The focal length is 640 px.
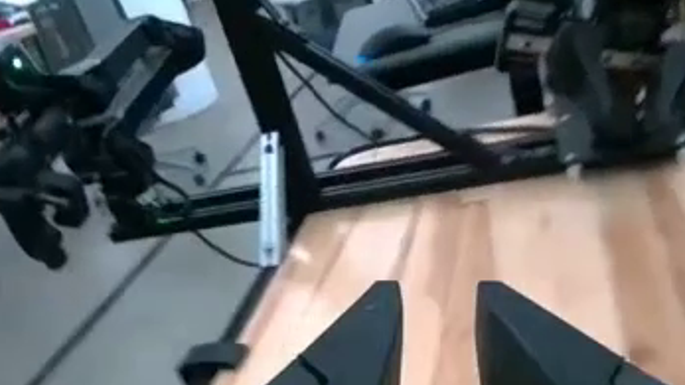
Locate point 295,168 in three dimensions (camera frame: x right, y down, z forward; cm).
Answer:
(-5.5, -2.8, 75.4)

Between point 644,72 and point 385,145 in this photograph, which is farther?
point 385,145

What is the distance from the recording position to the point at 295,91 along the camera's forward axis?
749 millimetres

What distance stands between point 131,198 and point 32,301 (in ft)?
6.907

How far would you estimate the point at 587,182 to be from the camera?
0.642m

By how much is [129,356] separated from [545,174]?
1.711m

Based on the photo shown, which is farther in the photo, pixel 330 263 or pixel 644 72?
pixel 330 263

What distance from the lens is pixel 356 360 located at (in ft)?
0.246

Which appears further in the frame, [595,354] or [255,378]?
[255,378]

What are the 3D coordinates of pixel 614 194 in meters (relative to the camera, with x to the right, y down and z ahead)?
(0.262, 0.002, 0.603)

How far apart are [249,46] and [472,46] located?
0.465m

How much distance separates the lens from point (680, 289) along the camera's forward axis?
0.461 metres

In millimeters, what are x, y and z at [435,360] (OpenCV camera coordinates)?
(70, 126, 476)

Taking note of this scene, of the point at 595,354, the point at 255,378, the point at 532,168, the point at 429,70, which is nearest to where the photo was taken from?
the point at 595,354

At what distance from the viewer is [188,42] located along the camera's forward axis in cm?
93.2

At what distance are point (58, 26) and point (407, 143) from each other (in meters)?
3.205

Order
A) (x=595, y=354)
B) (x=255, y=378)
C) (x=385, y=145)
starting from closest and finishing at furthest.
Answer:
(x=595, y=354) → (x=255, y=378) → (x=385, y=145)

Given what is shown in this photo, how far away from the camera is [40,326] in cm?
242.8

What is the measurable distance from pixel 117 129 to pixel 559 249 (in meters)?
0.541

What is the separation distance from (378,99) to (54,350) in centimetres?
196.9

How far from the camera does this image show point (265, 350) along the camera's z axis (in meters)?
0.552

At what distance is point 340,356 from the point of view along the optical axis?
0.248 ft

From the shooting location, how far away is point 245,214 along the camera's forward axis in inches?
31.78
